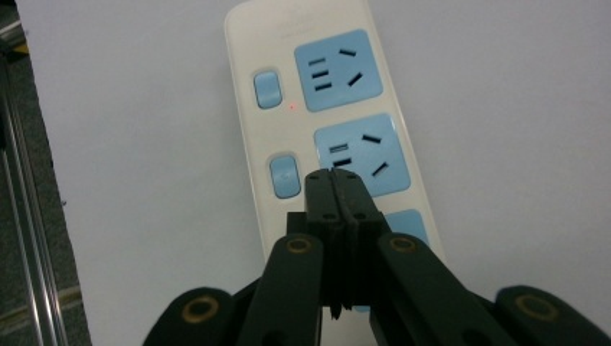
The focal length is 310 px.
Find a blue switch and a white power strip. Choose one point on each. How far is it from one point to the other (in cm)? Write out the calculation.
Blue switch: pixel (268, 92), depth ~ 14.3 cm
White power strip: pixel (322, 117), depth ~ 13.7 cm
Difference across the image ~ 2.7 cm
Depth difference = 14.3 - 13.7 = 0.6 cm
Distance = sqrt(difference across the image**2 + depth difference**2) = sqrt(2.7**2 + 0.6**2) = 2.8 cm
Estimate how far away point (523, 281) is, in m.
0.141
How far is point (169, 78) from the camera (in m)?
0.186
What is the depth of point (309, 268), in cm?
6.3
